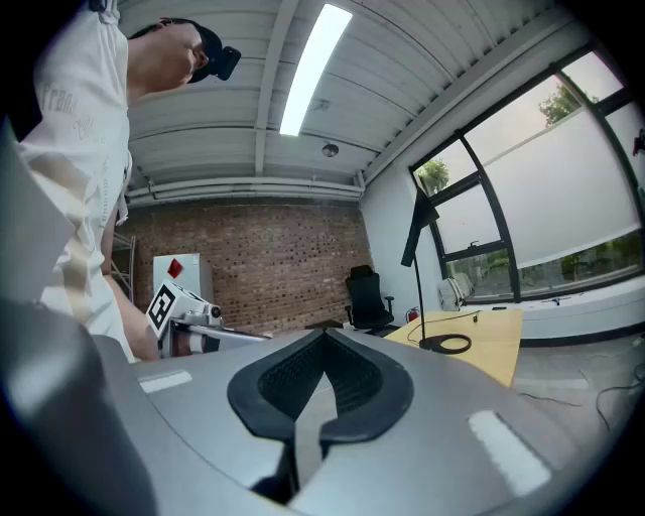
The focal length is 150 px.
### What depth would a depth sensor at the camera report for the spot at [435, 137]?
Looks like 143cm.

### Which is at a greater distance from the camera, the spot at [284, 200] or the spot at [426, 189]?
The spot at [284, 200], by depth.

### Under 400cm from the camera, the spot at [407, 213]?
Yes.

